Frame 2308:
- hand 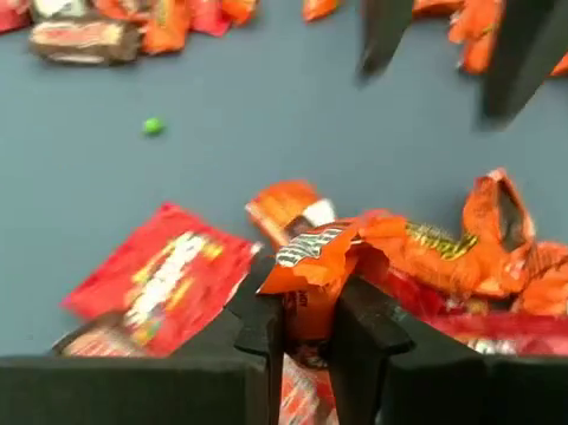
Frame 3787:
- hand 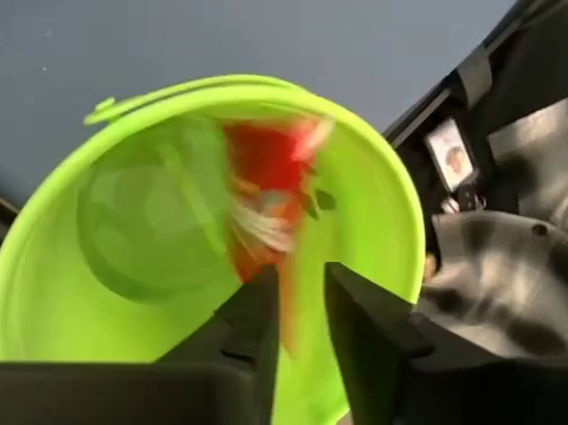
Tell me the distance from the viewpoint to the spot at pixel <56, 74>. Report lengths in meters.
0.174 metres
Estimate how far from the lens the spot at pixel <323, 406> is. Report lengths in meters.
0.158 metres
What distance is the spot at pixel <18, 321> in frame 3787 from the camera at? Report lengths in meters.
0.104 metres
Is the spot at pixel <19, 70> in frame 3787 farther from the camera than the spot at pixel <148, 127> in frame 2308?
No
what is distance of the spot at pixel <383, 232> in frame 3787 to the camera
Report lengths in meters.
0.164 metres
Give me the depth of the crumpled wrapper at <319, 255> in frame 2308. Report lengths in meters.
0.088 metres
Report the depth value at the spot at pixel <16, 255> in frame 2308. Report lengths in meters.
0.212 metres
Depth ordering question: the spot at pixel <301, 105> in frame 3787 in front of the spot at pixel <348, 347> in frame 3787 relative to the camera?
No
